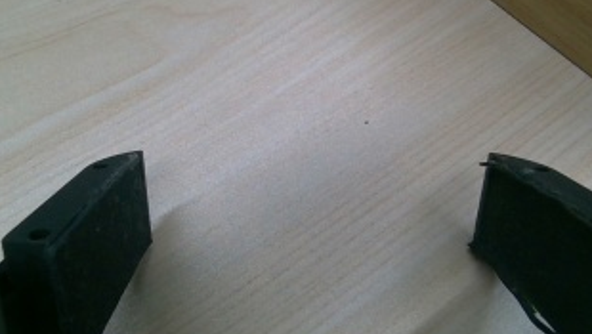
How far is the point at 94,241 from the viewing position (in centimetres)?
7.0

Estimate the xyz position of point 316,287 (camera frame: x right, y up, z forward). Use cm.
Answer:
(0.5, -3.2, 11.1)

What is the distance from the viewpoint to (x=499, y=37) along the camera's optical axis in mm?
155

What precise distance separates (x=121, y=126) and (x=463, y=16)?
0.430 feet

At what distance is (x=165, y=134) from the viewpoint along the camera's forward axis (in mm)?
130

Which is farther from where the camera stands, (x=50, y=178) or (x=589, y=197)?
(x=50, y=178)

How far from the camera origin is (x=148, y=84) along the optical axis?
0.452ft

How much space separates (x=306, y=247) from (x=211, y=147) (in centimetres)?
4.3

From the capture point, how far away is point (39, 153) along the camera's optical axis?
125 mm

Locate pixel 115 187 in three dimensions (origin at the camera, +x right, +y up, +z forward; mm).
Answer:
(-34, -4, 77)

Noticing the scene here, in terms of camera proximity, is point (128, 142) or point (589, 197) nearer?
point (589, 197)

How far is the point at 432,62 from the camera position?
0.148 meters

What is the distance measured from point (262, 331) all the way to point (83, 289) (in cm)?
5.2

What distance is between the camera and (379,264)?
115 millimetres

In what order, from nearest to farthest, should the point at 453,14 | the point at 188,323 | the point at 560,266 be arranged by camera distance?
the point at 560,266 < the point at 188,323 < the point at 453,14

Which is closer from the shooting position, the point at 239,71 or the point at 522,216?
the point at 522,216

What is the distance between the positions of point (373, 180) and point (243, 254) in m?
0.044

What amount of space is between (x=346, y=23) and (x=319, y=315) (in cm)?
10.3

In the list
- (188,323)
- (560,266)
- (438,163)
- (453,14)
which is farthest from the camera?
(453,14)

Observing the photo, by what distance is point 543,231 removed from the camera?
0.077 m

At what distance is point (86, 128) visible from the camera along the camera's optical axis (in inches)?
5.09

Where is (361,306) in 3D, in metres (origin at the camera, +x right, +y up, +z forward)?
(0.017, -0.036, 0.110)
